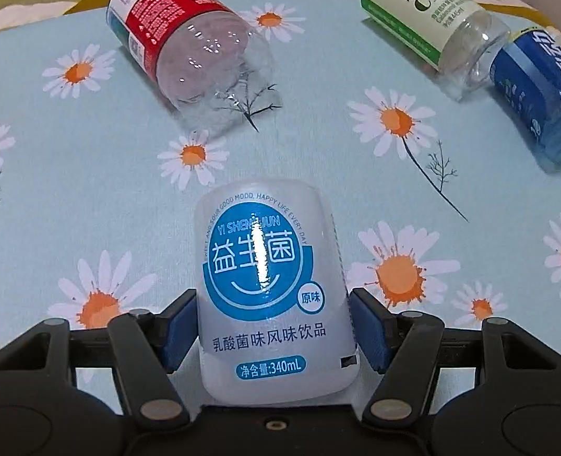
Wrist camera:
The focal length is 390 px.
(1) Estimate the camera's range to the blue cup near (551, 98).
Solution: 20.0 cm.
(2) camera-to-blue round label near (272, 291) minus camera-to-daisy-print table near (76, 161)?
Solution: -9.0 cm.
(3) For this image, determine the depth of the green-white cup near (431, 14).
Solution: 21.9 cm.
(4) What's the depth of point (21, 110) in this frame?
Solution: 22.2 cm.
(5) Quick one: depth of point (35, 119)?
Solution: 21.9 cm.
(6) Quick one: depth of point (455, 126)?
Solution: 23.6 cm.
